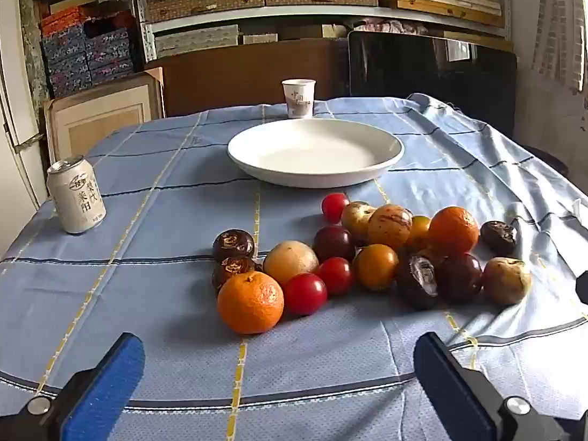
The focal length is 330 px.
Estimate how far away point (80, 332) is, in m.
0.242
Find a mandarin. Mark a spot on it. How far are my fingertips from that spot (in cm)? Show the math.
Where the fingertips would meet: at (277, 331), depth ≈ 13.1 cm
Mandarin: at (248, 299), depth ≈ 22.1 cm
Forward = object depth - fingertip depth = 22.1 - 13.1 = 9.0 cm
Right of the fingertips ≈ -2.0 cm
Down from the fingertips ≈ 0.2 cm
Straight-line distance = √(forward² + right² + down²) = √(9.0² + (-2.0)² + 0.2²) = 9.2 cm
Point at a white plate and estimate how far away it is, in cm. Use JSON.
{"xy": [308, 153], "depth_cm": 51.3}
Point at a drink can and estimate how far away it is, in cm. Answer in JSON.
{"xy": [72, 182], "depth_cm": 34.0}
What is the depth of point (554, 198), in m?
0.365
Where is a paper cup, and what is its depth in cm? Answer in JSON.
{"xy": [299, 92], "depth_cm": 65.9}
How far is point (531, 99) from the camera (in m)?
1.261
